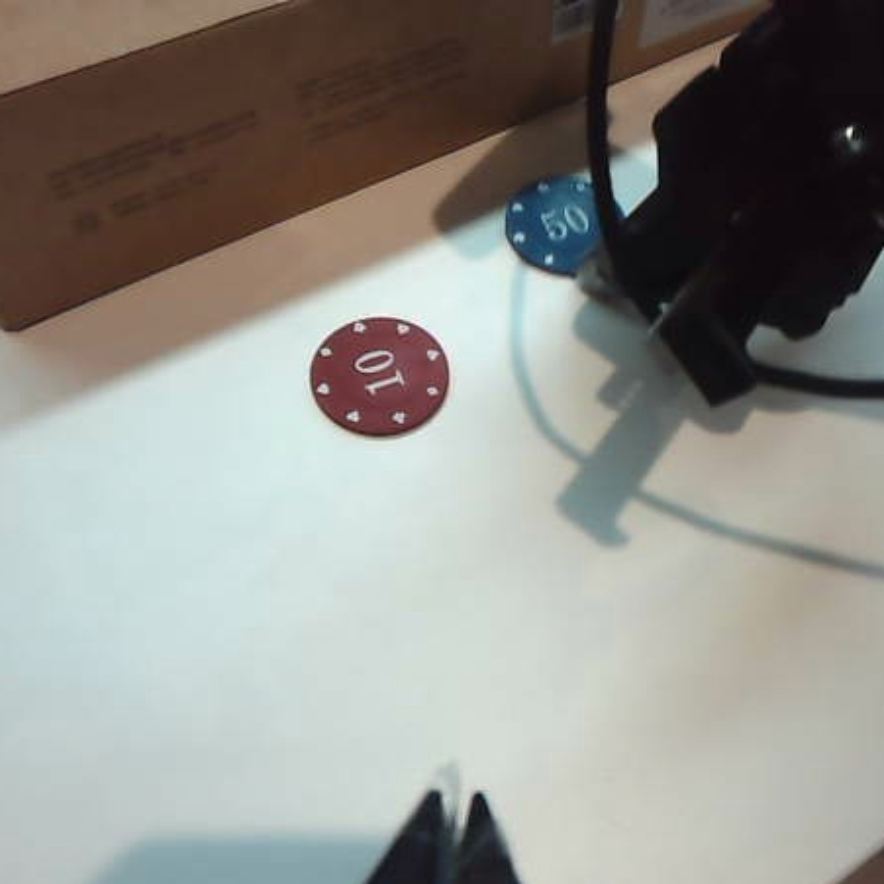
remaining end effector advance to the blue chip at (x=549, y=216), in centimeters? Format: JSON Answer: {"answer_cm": 22.3}
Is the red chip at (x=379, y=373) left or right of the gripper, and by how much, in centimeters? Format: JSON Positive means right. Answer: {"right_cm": -3.7}
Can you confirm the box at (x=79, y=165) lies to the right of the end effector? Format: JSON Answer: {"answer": false}
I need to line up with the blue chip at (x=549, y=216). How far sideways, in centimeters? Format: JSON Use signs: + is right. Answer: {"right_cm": 1.1}
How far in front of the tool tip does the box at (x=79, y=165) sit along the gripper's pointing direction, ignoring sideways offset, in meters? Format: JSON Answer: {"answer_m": 0.169}
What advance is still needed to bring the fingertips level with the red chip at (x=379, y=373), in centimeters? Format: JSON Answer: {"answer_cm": 16.9}
